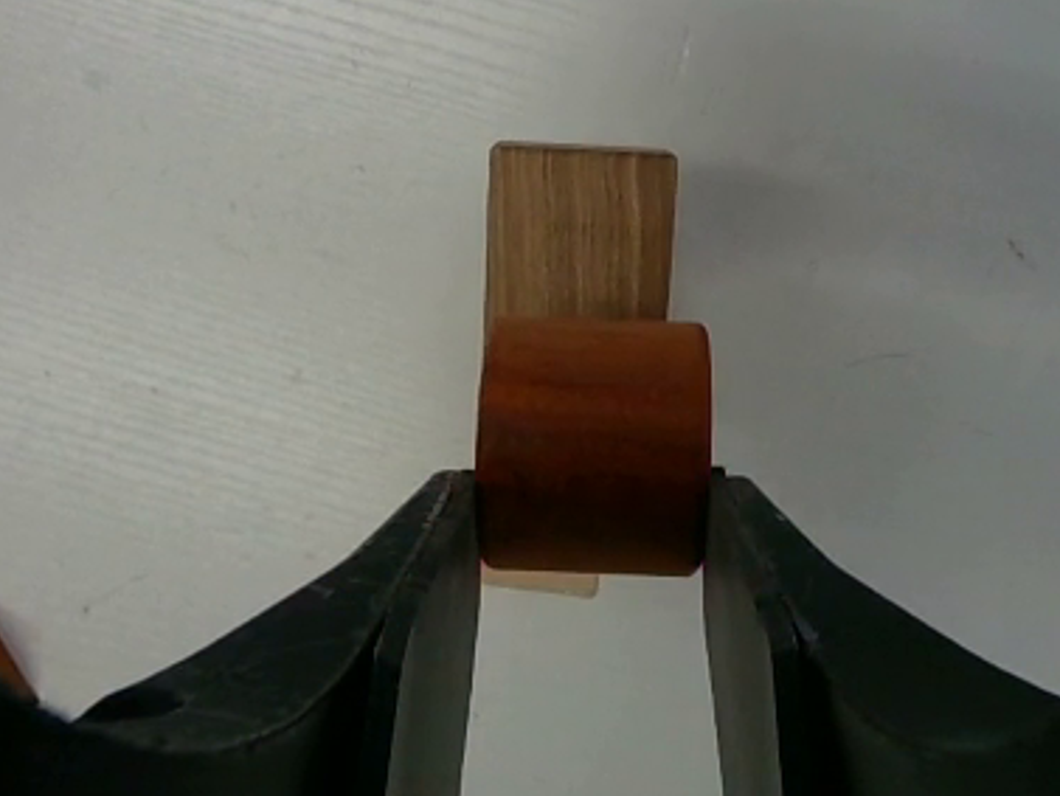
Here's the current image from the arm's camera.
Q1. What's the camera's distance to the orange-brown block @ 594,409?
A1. 14.3 cm

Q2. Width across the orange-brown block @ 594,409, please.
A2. 3.0 cm

